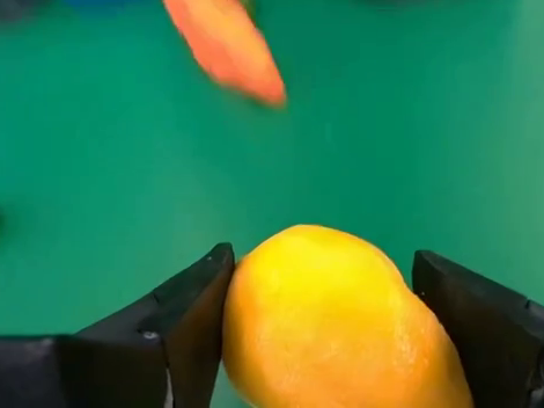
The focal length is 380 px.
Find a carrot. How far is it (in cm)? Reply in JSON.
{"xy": [223, 43], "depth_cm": 19.9}
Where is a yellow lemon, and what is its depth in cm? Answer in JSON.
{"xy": [336, 321], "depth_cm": 7.8}
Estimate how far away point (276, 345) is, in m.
0.079
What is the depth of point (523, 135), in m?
0.175
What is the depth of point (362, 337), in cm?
7.6
